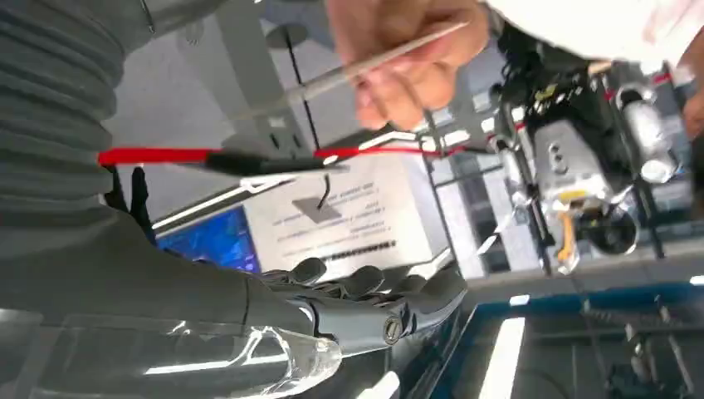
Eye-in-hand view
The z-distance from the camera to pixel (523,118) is 1.70 meters.
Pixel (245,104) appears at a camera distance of 1.01 meters.
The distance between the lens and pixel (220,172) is 0.90 meters.
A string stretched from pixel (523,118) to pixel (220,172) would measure 1.44 meters.
